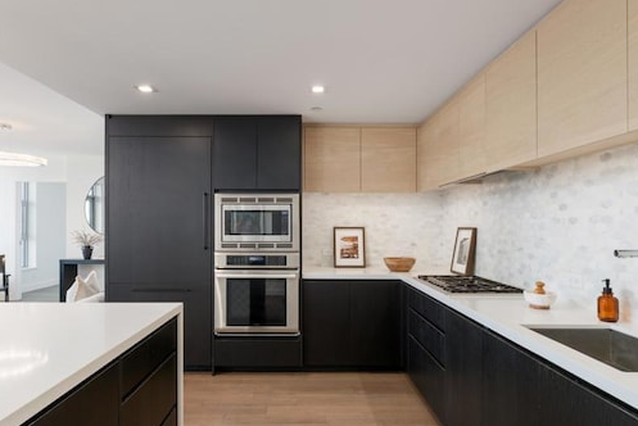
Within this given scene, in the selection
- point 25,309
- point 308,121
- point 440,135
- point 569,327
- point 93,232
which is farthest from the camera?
point 93,232

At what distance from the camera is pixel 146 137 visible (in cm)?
387

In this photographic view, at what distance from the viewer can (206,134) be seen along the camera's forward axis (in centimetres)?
385

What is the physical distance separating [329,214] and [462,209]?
134cm

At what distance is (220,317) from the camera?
375cm

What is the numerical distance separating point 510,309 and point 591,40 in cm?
127

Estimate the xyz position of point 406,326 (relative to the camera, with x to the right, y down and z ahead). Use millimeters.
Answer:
(760, 989, 3523)

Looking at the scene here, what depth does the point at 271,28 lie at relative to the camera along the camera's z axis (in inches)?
86.9

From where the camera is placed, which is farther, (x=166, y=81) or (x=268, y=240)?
(x=268, y=240)

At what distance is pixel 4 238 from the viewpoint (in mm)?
7573

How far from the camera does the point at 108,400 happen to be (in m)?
1.42

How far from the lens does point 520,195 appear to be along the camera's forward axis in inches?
109

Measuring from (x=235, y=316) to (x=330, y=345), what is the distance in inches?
35.7

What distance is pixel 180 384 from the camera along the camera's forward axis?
7.44ft

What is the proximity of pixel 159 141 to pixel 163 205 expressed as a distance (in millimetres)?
585

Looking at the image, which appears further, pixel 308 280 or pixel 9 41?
pixel 308 280

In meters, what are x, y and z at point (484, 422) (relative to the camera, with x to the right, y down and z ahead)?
(0.80, 1.01, 1.92)

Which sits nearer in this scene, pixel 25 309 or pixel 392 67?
pixel 25 309

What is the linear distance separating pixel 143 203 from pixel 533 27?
3300 mm

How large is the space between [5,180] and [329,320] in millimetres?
7001

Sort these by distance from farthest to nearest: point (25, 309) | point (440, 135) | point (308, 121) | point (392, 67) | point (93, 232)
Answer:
1. point (93, 232)
2. point (308, 121)
3. point (440, 135)
4. point (392, 67)
5. point (25, 309)

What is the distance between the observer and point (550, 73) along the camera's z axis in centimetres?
188

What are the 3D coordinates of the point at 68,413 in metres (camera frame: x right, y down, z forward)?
(-0.71, 0.57, 1.18)
